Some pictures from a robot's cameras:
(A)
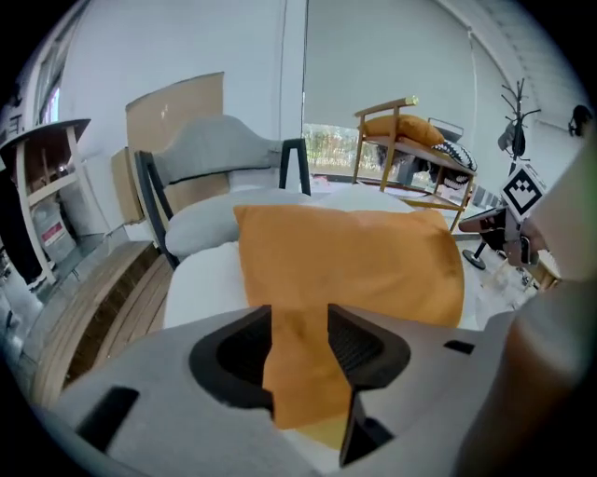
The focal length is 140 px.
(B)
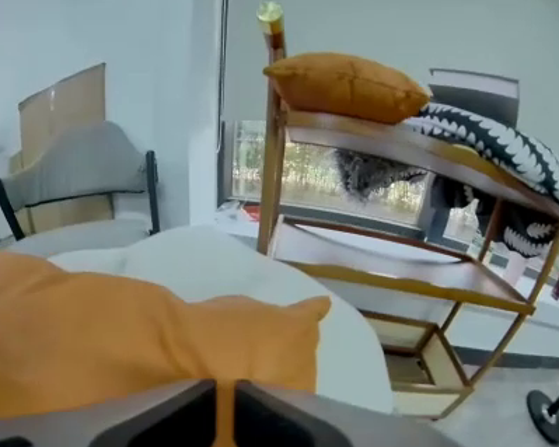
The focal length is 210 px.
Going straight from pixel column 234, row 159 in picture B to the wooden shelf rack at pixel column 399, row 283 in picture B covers 77 cm.
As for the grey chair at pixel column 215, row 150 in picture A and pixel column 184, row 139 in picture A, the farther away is the grey chair at pixel column 215, row 150 in picture A.
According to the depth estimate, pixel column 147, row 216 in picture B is 68 cm from the camera.
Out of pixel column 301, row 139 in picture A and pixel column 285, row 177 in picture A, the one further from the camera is pixel column 285, row 177 in picture A.
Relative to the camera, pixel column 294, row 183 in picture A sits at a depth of 66 cm.
